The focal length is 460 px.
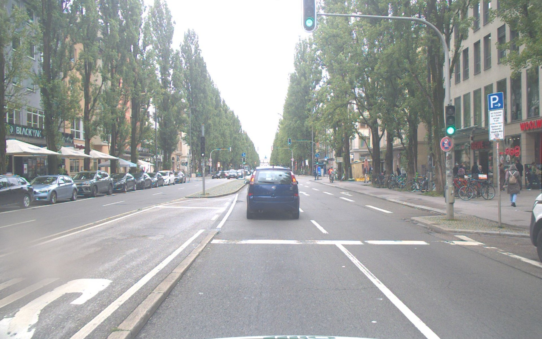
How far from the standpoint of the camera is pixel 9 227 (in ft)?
44.0

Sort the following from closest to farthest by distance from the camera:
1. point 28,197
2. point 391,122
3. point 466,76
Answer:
1. point 28,197
2. point 391,122
3. point 466,76

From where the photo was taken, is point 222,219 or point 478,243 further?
point 222,219

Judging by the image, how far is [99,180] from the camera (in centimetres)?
2948

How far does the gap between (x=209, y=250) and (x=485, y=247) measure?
5557mm

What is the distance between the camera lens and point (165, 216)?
14.7 meters

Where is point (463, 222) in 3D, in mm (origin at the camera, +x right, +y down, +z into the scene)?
(5214, 1470, 12620)

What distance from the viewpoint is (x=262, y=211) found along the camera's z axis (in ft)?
45.0

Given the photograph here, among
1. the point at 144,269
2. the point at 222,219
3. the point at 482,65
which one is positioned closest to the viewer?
the point at 144,269

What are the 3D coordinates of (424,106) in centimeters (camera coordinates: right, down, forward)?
(870, -334, 2663)

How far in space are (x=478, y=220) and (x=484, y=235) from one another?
2.82 m

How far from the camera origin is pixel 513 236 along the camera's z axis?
1070 cm

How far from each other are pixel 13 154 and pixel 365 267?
31625 millimetres

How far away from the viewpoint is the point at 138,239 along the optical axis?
9.62 meters

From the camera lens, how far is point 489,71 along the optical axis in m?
34.3

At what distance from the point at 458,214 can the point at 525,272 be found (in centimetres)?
809

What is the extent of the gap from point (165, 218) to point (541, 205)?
10.3 m

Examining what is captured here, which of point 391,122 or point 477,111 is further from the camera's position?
point 477,111

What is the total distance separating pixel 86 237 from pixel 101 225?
88.3 inches

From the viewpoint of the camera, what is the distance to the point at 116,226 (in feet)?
38.9

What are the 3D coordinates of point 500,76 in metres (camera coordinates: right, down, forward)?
(16.09, -6.13, 32.55)

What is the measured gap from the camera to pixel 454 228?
11.4 m

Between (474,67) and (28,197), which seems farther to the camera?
(474,67)
